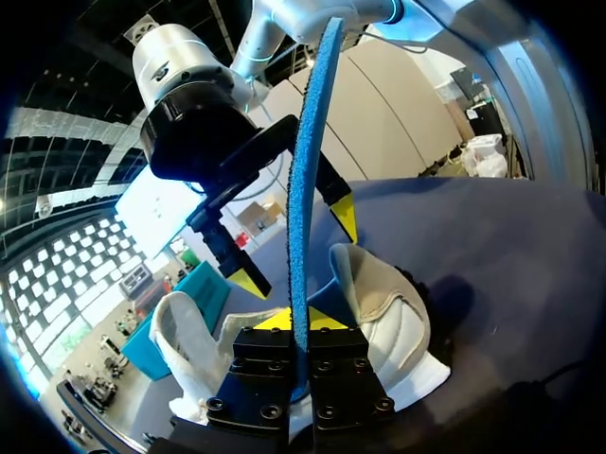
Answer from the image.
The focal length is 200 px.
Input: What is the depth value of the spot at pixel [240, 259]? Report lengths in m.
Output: About 0.162 m.
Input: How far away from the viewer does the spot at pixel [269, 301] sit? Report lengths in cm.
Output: About 40.2 cm.
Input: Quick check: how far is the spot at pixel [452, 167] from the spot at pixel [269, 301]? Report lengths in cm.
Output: About 252.0 cm.
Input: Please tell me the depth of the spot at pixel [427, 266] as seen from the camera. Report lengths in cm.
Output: About 19.7 cm.
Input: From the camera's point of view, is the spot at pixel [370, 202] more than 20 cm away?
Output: Yes.
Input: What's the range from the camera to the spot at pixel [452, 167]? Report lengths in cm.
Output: About 181.4 cm.
